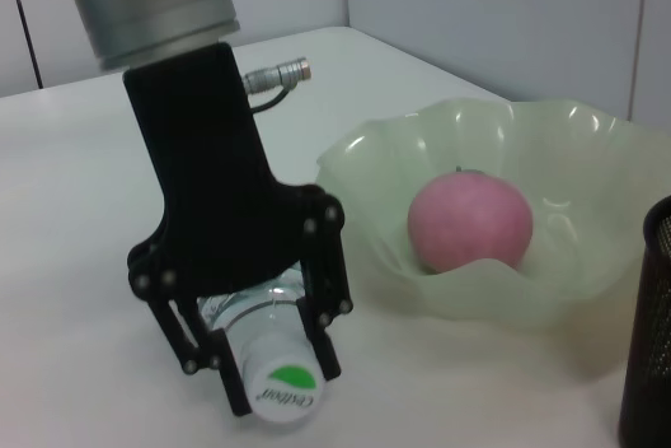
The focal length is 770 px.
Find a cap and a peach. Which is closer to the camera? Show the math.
Cap: at (281, 387), depth ≈ 32.5 cm
Peach: at (470, 222), depth ≈ 41.0 cm
Comparison: 32.5 < 41.0
Closer: cap
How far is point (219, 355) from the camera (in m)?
0.324
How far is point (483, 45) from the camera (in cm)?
69.9
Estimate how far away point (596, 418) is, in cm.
34.2
